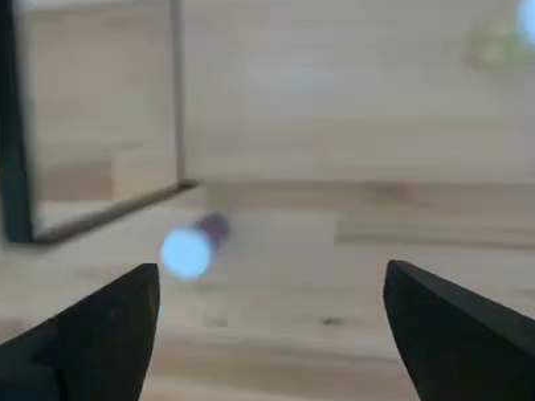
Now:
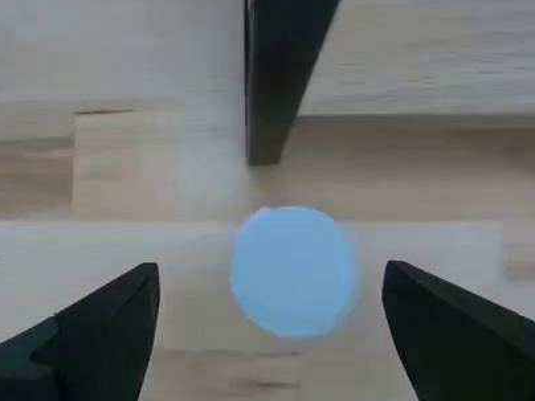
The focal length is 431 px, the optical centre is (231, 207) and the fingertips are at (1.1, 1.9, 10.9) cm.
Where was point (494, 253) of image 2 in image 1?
[333, 230]
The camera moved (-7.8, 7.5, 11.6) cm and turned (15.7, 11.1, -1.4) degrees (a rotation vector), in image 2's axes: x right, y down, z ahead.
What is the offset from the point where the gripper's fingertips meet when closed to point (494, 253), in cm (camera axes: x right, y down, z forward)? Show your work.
Same point in image 1: (333, 230)
Lens distortion: small
Corrected for the turn = (333, 230) rotated by (-15.7, -11.1, 1.4) degrees = (248, 353)
Shift in x = 248 - 494 = -246 px
Pixels from centre = 248 - 231 = 17 px
Depth = (focal length · move right - pixels from centre · move ahead) / shift = (431 · (-7.8) - 17 · 11.6) / (-246) = (-3361.8 - 197.2) / (-246) = -3559 / (-246) = 14.5 cm
Right of the camera ≈ 9.0 cm
Down from the camera ≈ 1.6 cm
From the fingertips = (right, down, depth) - fingertips = (9.0, 1.6, 14.5) - (1.1, 1.9, 10.9) = (7.9, -0.3, 3.6) cm
Between the fingers? no
